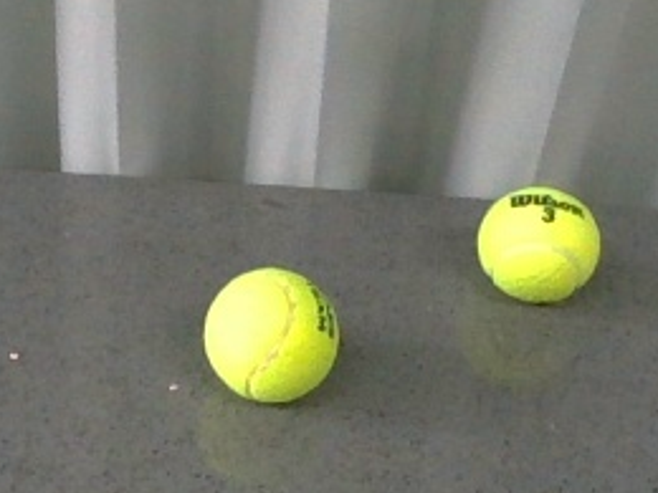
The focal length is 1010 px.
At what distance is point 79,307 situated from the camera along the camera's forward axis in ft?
1.851

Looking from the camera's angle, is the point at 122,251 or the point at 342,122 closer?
the point at 122,251

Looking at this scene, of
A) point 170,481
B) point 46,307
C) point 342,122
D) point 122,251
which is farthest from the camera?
point 342,122

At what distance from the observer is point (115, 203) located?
2.195 feet

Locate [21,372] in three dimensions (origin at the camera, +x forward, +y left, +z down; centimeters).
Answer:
(50.8, 15.9, 6.6)

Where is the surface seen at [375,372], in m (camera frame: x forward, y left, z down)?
(0.551, -0.023, 0.068)

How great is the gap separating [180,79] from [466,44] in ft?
0.626

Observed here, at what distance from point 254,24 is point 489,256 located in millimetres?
210

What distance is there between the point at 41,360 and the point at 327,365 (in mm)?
150

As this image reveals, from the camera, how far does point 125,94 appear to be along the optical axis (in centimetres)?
66.0

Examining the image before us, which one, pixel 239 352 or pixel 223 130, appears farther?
pixel 223 130

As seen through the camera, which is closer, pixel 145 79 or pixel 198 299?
pixel 198 299

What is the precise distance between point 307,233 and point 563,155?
0.192 metres

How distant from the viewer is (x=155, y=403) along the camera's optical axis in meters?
0.504

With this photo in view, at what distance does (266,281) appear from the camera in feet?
1.640

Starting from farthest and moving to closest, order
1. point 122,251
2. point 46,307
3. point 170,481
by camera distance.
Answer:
point 122,251 → point 46,307 → point 170,481

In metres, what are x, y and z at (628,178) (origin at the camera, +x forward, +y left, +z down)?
(0.758, -0.211, -0.049)

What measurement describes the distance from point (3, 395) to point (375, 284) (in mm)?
239

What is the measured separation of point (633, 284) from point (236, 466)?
315mm

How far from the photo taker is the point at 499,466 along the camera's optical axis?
0.503 metres

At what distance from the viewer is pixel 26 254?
60.3 cm

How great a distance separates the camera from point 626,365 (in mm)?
591

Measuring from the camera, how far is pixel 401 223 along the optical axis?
69.9 cm
